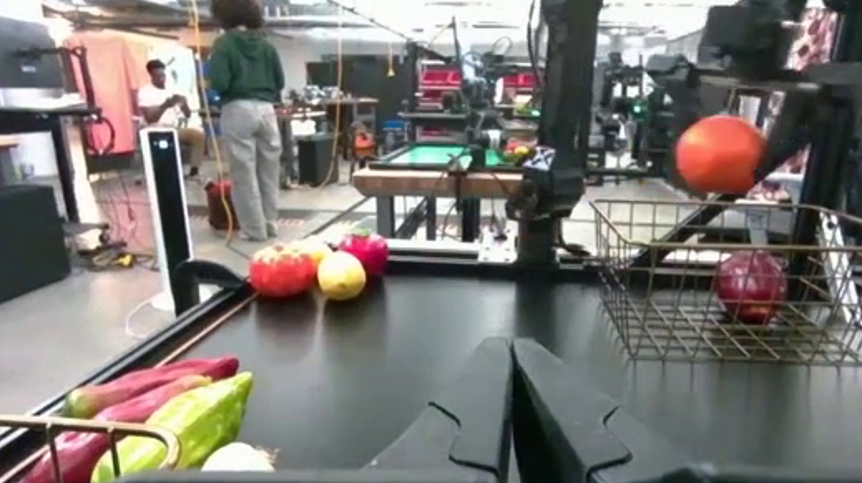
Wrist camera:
Q1. I'm curious how wide the yellow fruit at (341, 274) is. Give it in metres.
A1. Approximately 0.056 m.

Q2. I'm trying to figure out if the yellow fruit at (341, 274) or the green pepper at (201, 415) is closer to the camera. Which?
A2. Going with the green pepper.

Q3. Measure the straight-line distance from the green pepper at (201, 415) to the yellow fruit at (341, 274). Give it in metres.
A3. Around 0.317 m.

